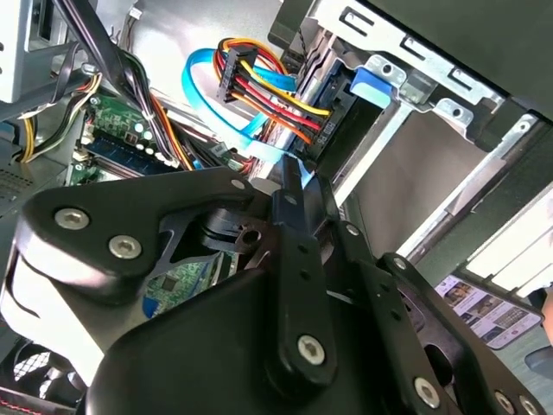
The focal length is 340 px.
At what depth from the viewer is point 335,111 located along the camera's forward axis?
5.70 inches

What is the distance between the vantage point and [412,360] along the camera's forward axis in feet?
0.23

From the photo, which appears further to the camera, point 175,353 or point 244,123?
point 244,123

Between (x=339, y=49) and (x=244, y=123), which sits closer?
(x=339, y=49)

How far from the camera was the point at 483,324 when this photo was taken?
42.2cm

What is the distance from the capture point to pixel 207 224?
4.18 inches

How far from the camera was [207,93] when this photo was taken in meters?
0.30

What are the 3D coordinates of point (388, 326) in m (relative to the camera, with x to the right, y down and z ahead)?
(0.026, 0.028, 0.078)

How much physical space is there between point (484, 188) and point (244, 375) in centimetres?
13.4

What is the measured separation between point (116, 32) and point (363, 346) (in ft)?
0.99

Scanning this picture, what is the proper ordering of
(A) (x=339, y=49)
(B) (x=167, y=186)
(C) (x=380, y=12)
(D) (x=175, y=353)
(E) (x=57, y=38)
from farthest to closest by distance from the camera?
(E) (x=57, y=38), (A) (x=339, y=49), (C) (x=380, y=12), (B) (x=167, y=186), (D) (x=175, y=353)

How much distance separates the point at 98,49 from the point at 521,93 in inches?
7.59

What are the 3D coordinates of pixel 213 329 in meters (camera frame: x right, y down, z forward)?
(-0.012, 0.025, 0.068)

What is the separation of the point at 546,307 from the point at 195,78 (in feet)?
1.57

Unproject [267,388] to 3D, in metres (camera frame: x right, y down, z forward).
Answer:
(-0.001, 0.033, 0.062)

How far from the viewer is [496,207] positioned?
148 millimetres

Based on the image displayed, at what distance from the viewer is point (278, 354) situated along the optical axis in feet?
0.20

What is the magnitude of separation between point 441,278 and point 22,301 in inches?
6.69

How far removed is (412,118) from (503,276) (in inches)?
9.75

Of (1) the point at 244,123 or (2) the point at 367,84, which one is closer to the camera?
(2) the point at 367,84

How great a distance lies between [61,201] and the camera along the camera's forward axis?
0.239 feet

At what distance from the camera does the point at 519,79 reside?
12.2 centimetres

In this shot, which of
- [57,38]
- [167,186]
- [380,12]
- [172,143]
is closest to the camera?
[167,186]
